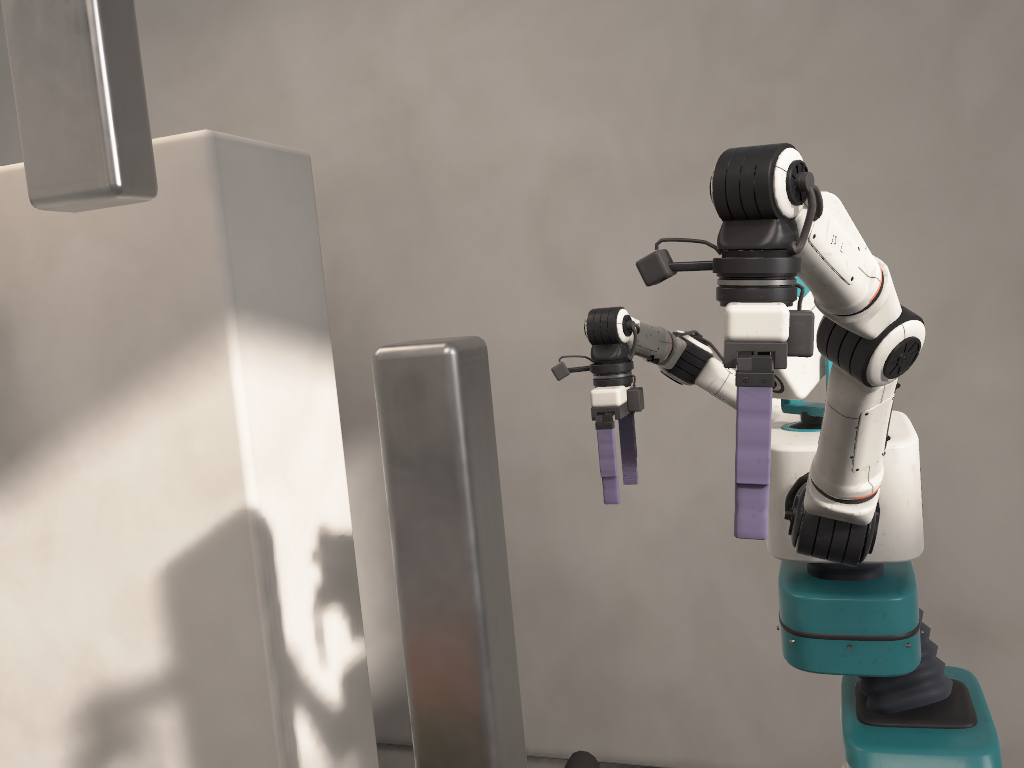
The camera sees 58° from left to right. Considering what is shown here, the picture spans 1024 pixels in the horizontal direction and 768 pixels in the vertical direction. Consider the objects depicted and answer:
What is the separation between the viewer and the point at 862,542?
3.641ft

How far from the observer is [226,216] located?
1891 millimetres

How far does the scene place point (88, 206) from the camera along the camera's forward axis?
140.5cm

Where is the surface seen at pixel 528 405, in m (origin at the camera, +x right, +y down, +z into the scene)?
(0.051, 0.067, 2.865)

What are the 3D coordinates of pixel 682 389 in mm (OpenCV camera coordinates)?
(501, 16, 2701)

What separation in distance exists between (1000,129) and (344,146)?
74.73 inches

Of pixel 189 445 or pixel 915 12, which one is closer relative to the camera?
pixel 189 445

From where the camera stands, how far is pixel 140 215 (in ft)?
6.327

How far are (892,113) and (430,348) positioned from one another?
1.732 meters

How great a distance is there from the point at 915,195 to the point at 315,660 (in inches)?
75.83

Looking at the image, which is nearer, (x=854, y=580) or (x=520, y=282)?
(x=854, y=580)

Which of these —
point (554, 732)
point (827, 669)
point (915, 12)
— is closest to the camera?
point (827, 669)

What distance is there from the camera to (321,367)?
220.5 centimetres

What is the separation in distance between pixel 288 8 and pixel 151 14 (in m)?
0.542

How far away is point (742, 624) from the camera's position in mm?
2726

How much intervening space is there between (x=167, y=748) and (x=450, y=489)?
124.1 cm

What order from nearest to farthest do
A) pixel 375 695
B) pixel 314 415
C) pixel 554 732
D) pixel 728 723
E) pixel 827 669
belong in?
pixel 827 669
pixel 314 415
pixel 728 723
pixel 554 732
pixel 375 695

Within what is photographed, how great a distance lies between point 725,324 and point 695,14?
84.34 inches

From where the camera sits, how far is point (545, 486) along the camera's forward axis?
2879 millimetres

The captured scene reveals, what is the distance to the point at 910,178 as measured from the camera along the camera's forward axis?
2.434m

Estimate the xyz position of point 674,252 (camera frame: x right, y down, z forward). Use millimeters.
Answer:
(471, -381, 2661)

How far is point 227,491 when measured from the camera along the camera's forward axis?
6.365 ft
